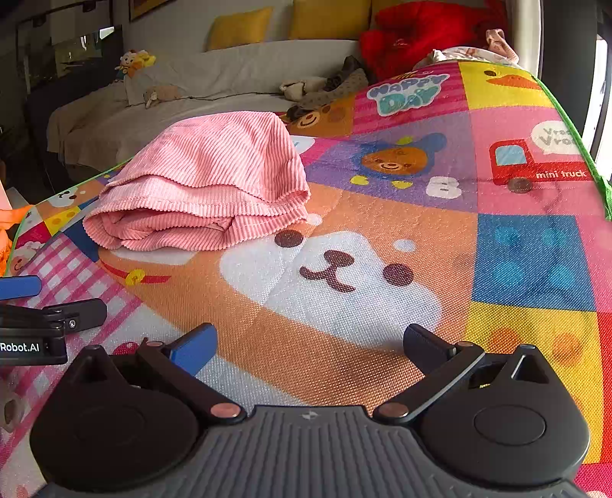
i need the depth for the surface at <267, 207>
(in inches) The surface at <267, 207> sits about 8.8 inches away.
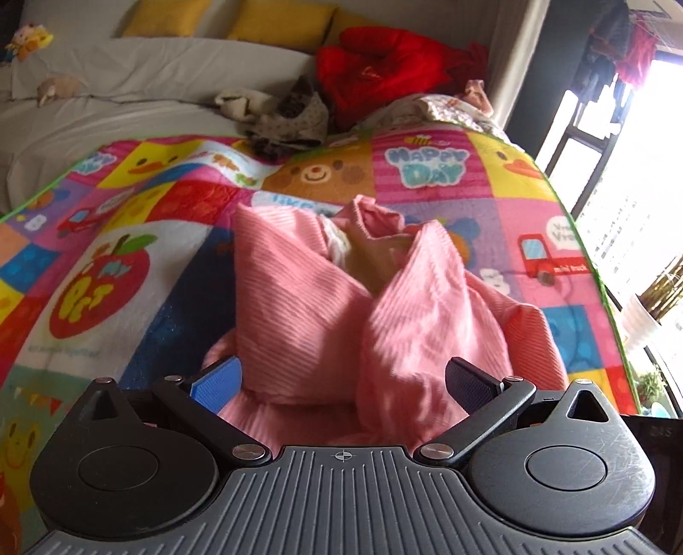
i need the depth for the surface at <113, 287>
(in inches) The surface at <113, 287> sits about 8.7 inches away.
